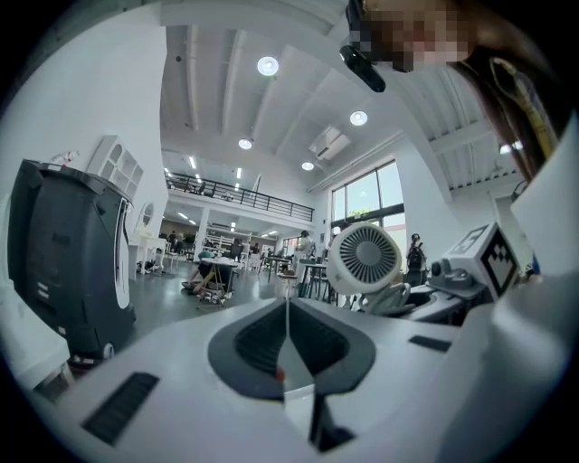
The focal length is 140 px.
true distance the spot at pixel [402, 185] to the spot at pixel [183, 167] (feet) = 28.5
the spot at pixel [181, 163] distance to camera (feet) = 16.5
true distance the spot at pixel [288, 213] to the spot at pixel [242, 195] (feet) = 7.0
d(the spot at pixel [181, 163], the spot at pixel [412, 222]) (feet) = 29.3
